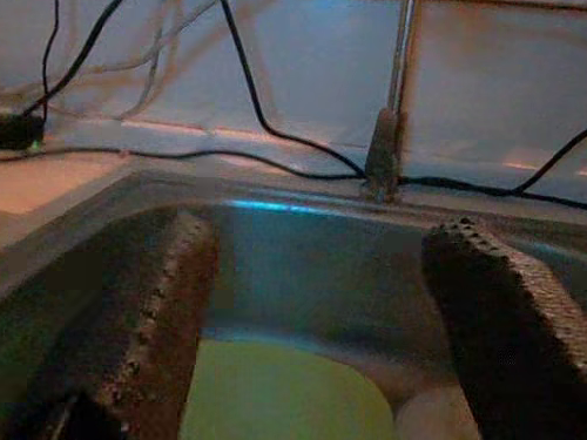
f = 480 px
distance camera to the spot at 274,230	18 in
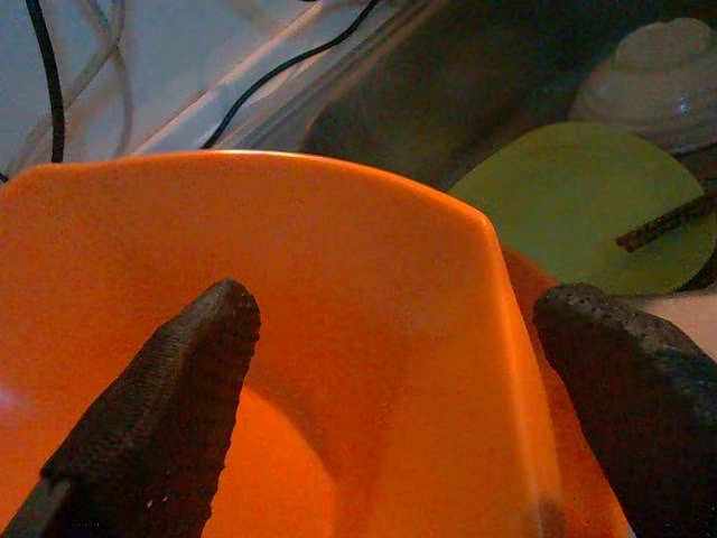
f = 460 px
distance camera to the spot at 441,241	4 in
